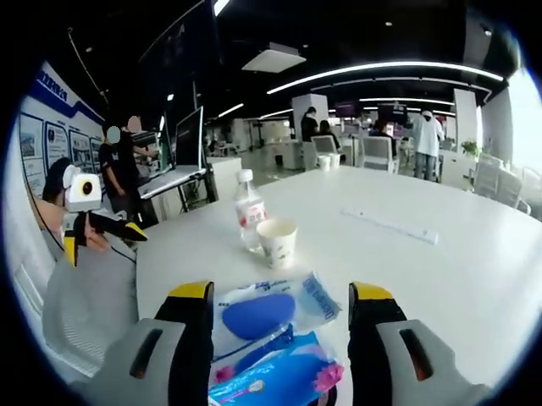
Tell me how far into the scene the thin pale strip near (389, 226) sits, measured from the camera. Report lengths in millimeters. 405 millimeters
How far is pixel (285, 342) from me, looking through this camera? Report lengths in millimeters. 153 millimeters
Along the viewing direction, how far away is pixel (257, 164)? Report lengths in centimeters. 490.7 centimeters
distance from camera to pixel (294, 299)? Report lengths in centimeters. 24.3 centimeters
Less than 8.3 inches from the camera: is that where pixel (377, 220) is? No
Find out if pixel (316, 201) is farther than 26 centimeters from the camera Yes
